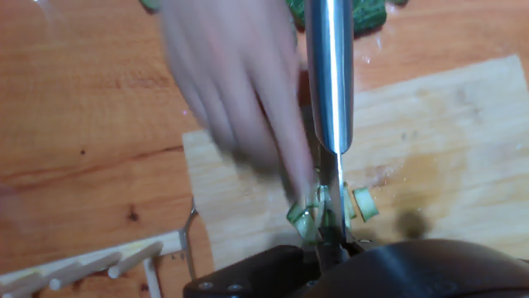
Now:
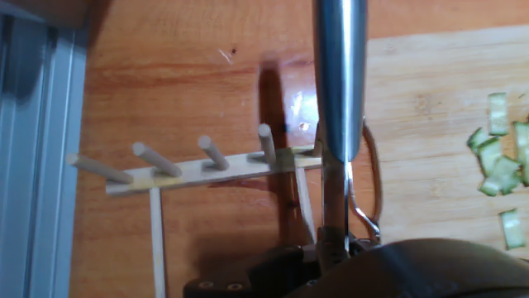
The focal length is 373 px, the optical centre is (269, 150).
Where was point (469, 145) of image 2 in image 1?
[288, 218]
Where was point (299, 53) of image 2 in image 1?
[140, 146]
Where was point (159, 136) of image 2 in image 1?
[26, 236]
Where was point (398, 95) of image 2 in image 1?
[222, 179]
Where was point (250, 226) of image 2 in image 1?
out of view
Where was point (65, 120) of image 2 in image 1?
out of view
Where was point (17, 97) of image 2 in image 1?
out of view
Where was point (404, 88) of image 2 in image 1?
[227, 173]
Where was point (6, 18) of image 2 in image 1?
out of view
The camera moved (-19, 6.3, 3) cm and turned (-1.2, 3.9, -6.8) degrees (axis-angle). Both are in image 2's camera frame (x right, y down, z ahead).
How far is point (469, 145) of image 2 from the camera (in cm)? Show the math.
Same point in image 1: (288, 218)
Lens distortion: small
Without the rotation = (288, 218) rotated by (1.2, -3.9, 6.8) degrees = (255, 210)
Parallax in x = 255 - 469 = -214 px
Pixels from centre = 255 - 269 = -14 px
Depth = (focal length × move right - pixels from centre × move ahead) / parallax = (373 × (-19) - (-14) × 3) / (-214) = (-7087 - (-42)) / (-214) = -7045 / (-214) = 32.9 cm
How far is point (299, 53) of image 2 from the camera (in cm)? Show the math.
Same point in image 1: (140, 146)
Lens distortion: small
Without the rotation = (140, 146) rotated by (1.2, -3.9, 6.8) degrees = (113, 121)
Parallax in x = 113 - 299 = -186 px
Pixels from centre = 113 - 269 = -156 px
Depth = (focal length × move right - pixels from centre × move ahead) / parallax = (373 × (-19) - (-156) × 3) / (-186) = (-7087 - (-468)) / (-186) = -6619 / (-186) = 35.6 cm
